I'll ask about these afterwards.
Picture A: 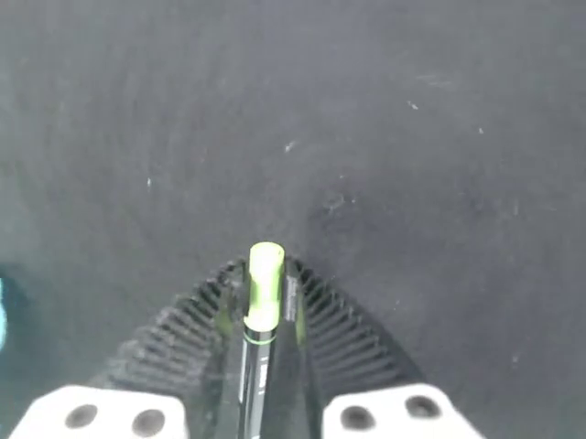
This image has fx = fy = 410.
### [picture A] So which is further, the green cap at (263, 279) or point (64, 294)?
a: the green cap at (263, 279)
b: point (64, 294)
b

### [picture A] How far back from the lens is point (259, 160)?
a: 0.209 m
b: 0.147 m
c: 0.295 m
b

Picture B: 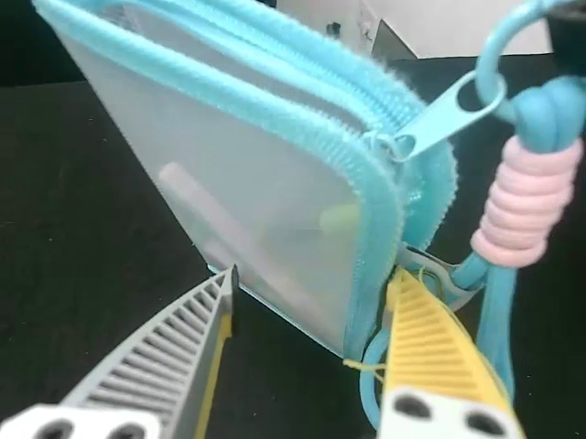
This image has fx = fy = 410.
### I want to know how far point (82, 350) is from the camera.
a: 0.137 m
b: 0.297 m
b

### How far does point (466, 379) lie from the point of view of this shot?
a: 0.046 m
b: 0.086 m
b

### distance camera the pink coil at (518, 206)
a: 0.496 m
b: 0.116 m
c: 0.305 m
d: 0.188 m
b

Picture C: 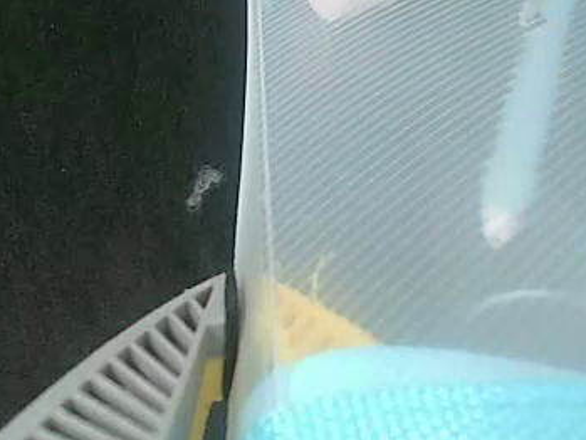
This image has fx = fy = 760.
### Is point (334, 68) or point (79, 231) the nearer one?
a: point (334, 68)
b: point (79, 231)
a

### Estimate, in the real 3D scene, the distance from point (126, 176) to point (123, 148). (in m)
0.011 m

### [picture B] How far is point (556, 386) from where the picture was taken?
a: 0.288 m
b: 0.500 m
a

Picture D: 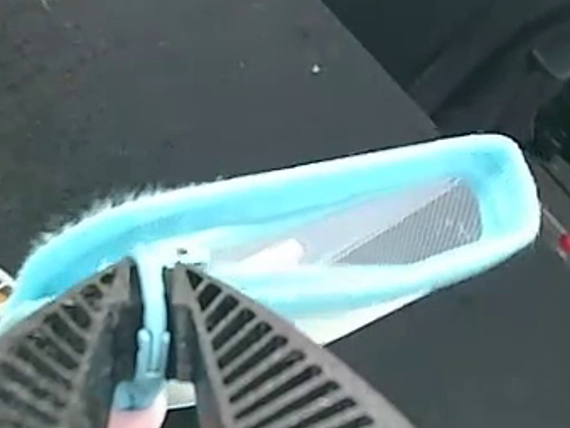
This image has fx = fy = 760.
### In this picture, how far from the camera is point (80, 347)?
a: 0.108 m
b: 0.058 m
a

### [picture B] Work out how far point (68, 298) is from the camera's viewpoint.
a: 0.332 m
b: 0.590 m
a

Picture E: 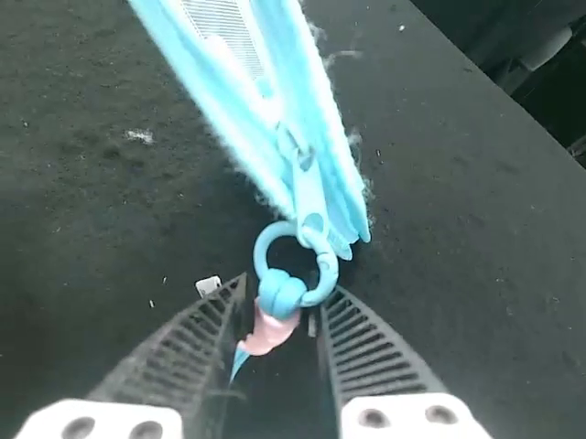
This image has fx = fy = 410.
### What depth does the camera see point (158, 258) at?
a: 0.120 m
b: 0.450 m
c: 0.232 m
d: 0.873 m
c

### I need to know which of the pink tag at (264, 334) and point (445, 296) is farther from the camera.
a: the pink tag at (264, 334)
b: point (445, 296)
b

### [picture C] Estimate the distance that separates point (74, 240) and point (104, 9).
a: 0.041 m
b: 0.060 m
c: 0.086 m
c

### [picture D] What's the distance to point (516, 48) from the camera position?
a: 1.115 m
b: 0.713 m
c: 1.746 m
b

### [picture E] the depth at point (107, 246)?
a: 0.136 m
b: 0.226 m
b

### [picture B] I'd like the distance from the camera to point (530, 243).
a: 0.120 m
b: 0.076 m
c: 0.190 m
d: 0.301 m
a

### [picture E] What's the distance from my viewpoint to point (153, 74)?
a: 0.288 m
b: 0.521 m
a

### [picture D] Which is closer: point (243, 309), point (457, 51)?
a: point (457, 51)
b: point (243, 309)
b

